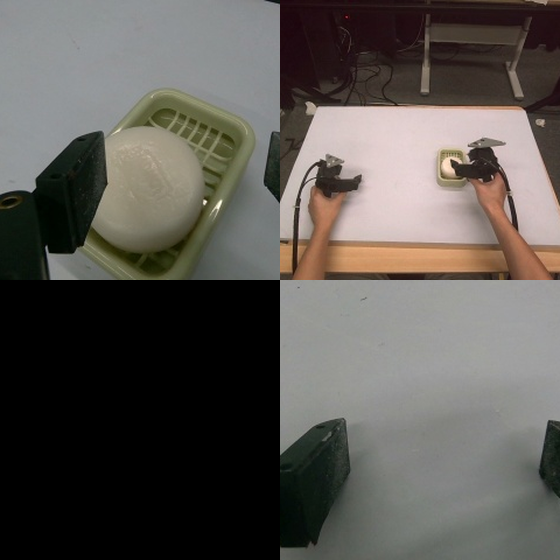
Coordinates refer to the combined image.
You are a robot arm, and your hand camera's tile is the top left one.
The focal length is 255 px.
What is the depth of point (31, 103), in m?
0.23
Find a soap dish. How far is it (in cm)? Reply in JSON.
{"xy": [228, 145], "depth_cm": 17.9}
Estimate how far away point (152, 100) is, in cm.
18.5
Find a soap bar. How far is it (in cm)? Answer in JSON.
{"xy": [152, 187], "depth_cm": 12.4}
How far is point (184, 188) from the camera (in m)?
0.12
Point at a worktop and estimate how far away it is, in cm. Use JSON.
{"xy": [35, 70], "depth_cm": 25.2}
